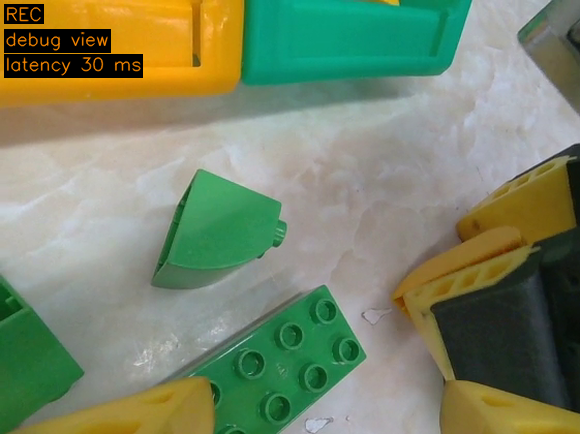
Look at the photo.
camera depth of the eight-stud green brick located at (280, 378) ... 13cm
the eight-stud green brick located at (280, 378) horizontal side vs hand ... Left
